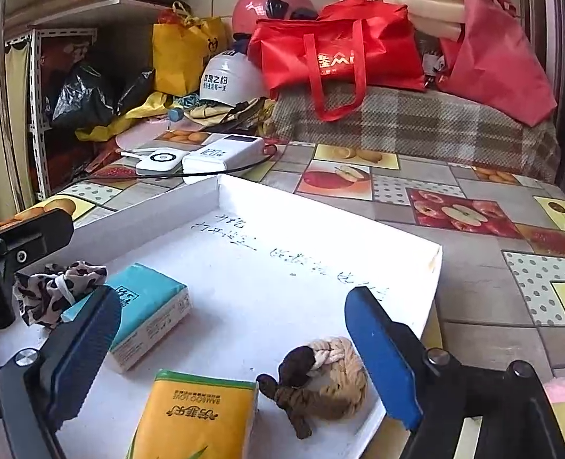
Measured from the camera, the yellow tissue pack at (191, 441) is 11.5 cm away.
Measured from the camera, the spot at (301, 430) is 14.9 cm away.
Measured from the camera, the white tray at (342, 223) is 29.0 cm away.
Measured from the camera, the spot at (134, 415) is 14.5 cm away.
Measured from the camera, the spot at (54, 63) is 78.6 cm away.
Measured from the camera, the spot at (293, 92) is 71.9 cm away.
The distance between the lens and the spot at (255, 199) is 34.3 cm.
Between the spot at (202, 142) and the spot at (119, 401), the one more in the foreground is the spot at (119, 401).
